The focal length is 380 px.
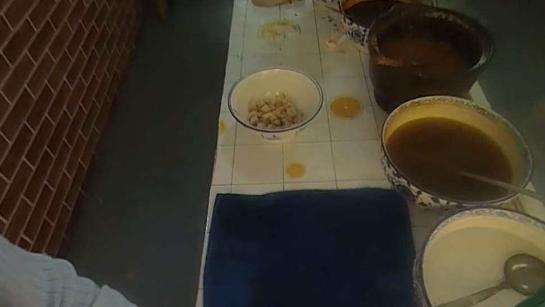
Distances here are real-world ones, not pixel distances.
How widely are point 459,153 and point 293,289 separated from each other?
390mm

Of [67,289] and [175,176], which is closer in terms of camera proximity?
[67,289]

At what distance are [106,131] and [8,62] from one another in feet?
1.900

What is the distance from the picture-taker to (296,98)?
828 millimetres

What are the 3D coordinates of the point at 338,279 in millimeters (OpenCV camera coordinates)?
(103, 197, 587)

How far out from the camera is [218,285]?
60.1 cm

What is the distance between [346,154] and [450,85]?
22.9 centimetres

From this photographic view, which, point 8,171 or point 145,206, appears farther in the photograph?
point 145,206

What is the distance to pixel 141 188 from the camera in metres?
1.781

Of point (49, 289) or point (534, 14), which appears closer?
point (49, 289)

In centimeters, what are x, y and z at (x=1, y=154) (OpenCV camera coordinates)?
(-85.9, 0.4, 119.2)

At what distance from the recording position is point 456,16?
75.9 centimetres

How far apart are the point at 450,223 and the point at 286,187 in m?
0.288

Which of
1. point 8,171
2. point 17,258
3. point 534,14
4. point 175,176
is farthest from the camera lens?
point 175,176

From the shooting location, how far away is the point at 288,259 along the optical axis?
61.8 centimetres

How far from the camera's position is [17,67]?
1244 mm

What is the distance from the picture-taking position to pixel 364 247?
1.958ft

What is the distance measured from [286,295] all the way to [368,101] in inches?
18.17

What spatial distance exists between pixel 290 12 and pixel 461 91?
0.551 meters

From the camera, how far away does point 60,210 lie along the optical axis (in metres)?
1.426

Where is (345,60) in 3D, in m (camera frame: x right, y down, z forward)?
(0.178, -0.225, 0.910)

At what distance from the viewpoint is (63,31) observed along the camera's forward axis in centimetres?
150.6

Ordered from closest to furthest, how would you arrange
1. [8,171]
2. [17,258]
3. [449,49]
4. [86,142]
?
[17,258] → [449,49] → [8,171] → [86,142]
